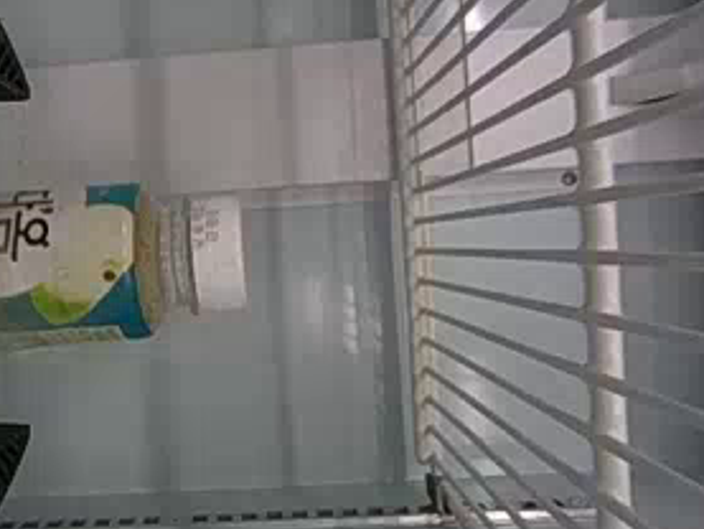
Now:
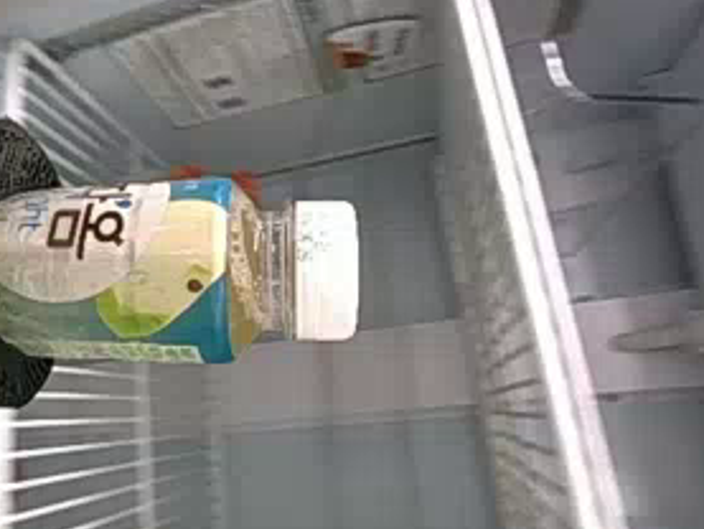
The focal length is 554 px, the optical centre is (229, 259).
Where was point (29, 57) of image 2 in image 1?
out of view
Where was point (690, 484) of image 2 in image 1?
[650, 294]
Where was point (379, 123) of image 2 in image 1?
out of view
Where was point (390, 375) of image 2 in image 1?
[259, 129]
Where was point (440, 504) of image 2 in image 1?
[316, 331]
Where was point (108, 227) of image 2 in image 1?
moved
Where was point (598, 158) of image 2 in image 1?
out of view
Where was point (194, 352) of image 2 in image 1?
moved
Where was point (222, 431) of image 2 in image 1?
out of view
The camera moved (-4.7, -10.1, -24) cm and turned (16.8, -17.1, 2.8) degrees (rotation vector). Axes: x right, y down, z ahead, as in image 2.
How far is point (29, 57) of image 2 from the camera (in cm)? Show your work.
Same point in image 1: out of view, so can't triangulate
Estimated depth ≈ 39.1 cm
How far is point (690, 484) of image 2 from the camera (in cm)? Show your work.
Same point in image 1: (650, 294)
Lens distortion: small
With the camera's turn undone = (650, 294) rotated by (-16.8, 17.1, -2.8) degrees = (1062, 478)
Parallax in x = 1062 - 690 = 372 px
Pixels from centre = 1062 - 229 = 833 px
Depth = (focal length × move right - pixels from centre × move ahead) / parallax = (554 × (-4.7) - 833 × (-24)) / 372 = (-2603.8 - (-19992)) / 372 = 17388.2 / 372 = 46.7 cm
